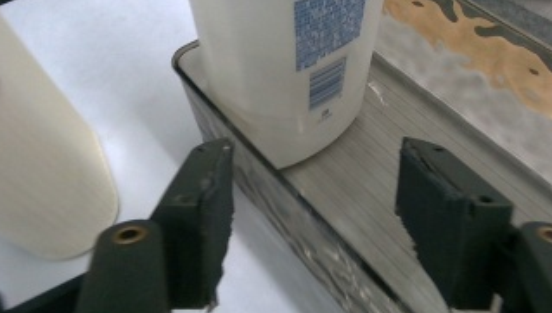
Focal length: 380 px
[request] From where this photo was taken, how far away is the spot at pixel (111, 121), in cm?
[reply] approximately 26.3 centimeters
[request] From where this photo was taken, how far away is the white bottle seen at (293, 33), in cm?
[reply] approximately 14.7 centimeters
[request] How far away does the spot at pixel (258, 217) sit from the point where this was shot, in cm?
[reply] approximately 22.3 centimeters
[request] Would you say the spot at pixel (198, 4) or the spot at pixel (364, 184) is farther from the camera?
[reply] the spot at pixel (364, 184)
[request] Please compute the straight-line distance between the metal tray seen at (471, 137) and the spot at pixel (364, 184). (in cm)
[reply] approximately 8.2 centimeters
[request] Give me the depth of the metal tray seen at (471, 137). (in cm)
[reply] approximately 24.6 centimeters
